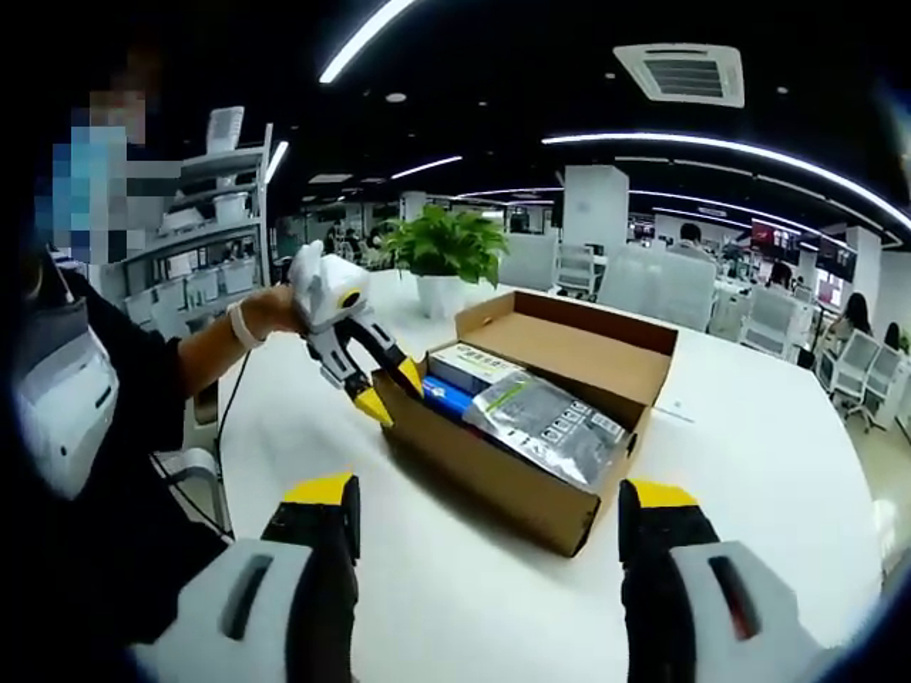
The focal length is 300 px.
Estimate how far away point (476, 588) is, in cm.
18.9
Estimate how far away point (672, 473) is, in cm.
29.8
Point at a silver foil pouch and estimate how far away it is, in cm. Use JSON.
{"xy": [548, 420], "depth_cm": 29.8}
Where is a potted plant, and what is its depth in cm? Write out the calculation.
Position in the image: (441, 249)
Edges: (413, 272), (491, 222)
Size in the image = sqrt((491 - 413)**2 + (272 - 222)**2) = 93 px
Actual size ~ 25.6 cm
Distance from the camera = focal length * actual size / size in the image = 300 * 25.6 / 93 = 82.6 cm
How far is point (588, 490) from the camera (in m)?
0.223
